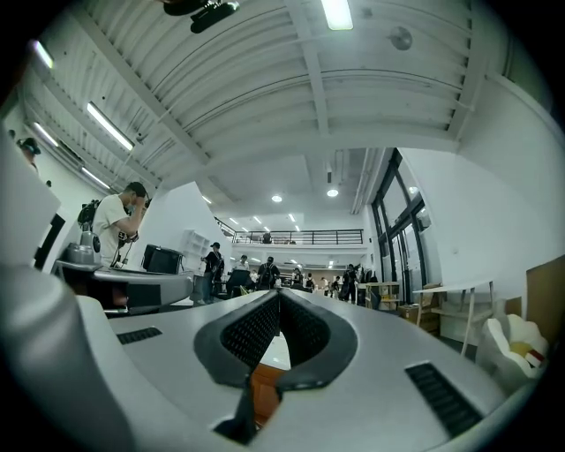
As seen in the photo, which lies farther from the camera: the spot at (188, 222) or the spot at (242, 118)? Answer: spot at (188, 222)
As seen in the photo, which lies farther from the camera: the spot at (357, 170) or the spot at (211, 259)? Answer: spot at (357, 170)
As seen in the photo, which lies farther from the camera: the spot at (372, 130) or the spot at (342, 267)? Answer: spot at (342, 267)
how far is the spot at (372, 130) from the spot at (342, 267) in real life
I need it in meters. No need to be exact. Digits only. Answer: 6.1
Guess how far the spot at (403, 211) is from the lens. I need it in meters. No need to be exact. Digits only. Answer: 2.9
